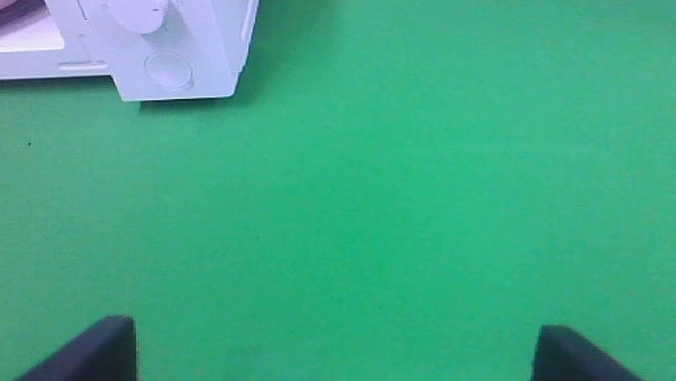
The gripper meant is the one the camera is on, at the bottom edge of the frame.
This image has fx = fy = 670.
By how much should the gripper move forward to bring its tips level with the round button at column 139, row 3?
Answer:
35.9 centimetres in the pointing direction.
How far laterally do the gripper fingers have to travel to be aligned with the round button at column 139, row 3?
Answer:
Something like 12.4 centimetres left.
